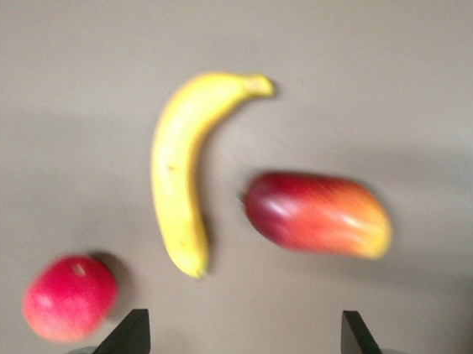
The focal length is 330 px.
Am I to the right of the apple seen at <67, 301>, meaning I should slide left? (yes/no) Yes
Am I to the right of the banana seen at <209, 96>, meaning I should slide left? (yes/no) Yes
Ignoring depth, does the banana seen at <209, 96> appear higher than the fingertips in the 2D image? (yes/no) Yes
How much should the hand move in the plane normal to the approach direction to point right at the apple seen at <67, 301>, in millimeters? Left by 167 millimeters, down by 35 millimeters
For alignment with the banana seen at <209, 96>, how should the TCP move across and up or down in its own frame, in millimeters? Left by 36 millimeters, up by 142 millimeters
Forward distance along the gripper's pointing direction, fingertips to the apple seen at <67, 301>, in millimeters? Approx. 121 millimeters
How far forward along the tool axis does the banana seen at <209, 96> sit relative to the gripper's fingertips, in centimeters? Approx. 12 centimeters
